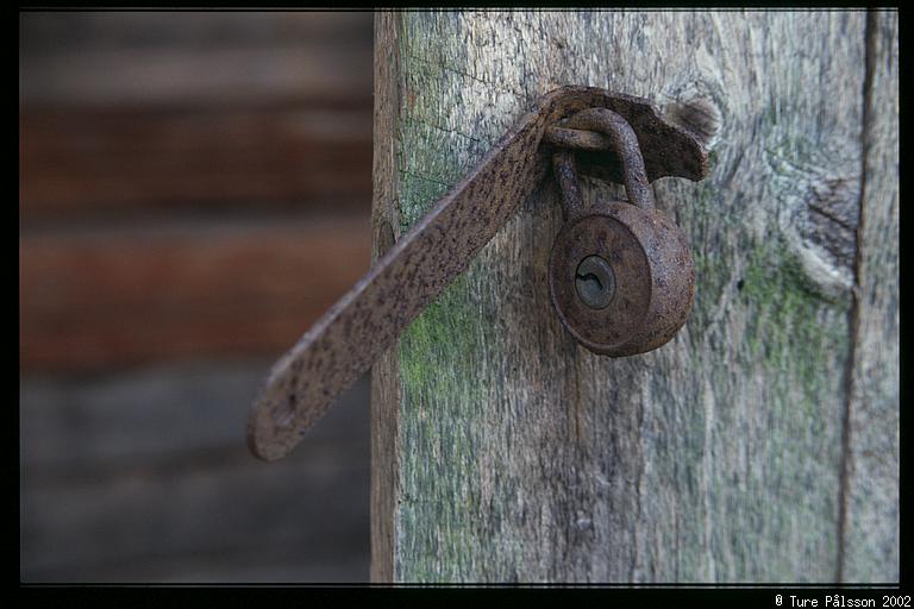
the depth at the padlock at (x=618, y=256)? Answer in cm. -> 37.0 cm
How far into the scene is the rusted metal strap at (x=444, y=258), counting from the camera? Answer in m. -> 0.369 m
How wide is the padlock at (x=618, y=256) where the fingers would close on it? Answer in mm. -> 41 mm
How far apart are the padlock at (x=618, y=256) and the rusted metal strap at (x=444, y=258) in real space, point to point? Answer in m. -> 0.051 m
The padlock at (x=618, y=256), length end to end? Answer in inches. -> 2.9 in
